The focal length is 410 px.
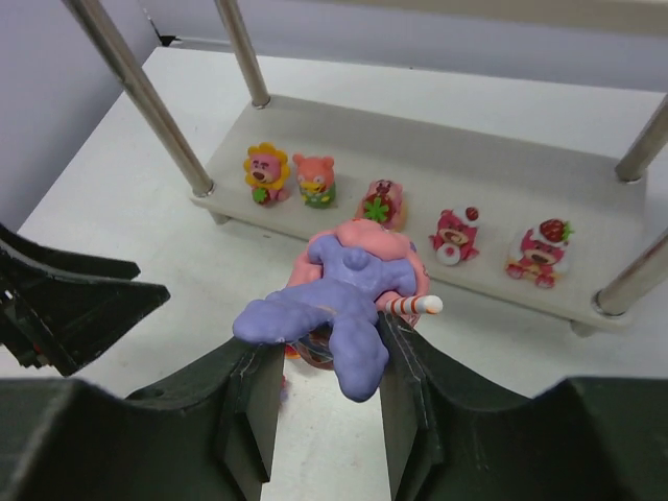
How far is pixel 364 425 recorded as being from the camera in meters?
0.416

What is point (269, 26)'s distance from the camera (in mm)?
692

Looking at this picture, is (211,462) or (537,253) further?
(537,253)

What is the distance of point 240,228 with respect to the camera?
55.7 centimetres

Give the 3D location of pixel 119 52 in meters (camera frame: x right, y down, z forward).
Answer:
(-0.181, -0.167, 0.346)

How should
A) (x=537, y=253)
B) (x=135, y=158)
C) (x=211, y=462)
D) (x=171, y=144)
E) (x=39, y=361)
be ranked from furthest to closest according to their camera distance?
(x=135, y=158)
(x=171, y=144)
(x=537, y=253)
(x=39, y=361)
(x=211, y=462)

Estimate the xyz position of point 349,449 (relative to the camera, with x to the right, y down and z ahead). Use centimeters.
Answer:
(1.7, 20.0, 40.8)

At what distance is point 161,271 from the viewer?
0.542 m

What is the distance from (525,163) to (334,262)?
391mm

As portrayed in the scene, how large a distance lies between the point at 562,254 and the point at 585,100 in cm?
34.2

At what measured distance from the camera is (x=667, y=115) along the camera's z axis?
0.354m

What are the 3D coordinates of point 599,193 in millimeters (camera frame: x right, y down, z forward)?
(285, -59, 433)

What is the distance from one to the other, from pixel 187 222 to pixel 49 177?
0.310m

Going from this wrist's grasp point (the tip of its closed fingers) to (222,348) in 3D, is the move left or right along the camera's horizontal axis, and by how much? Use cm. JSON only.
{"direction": "left", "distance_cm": 2.4}

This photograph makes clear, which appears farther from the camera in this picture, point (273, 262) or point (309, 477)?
point (273, 262)

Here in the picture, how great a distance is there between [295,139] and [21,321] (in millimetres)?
370

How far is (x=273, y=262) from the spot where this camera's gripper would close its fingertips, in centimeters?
38.0

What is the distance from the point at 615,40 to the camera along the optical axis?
1.774ft

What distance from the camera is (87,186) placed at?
2.100 feet

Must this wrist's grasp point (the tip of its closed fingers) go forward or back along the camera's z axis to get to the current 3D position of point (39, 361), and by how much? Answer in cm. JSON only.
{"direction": "forward", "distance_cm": 12.1}

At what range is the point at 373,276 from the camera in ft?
0.492

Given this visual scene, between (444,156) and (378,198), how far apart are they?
0.438ft

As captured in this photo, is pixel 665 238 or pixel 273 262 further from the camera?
pixel 273 262

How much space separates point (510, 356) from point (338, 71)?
0.510m

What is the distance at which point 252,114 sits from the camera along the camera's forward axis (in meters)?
0.567

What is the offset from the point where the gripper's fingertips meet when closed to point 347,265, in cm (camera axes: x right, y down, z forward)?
(0.9, -1.3, 0.3)

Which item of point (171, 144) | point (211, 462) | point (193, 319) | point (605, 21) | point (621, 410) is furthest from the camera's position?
point (193, 319)
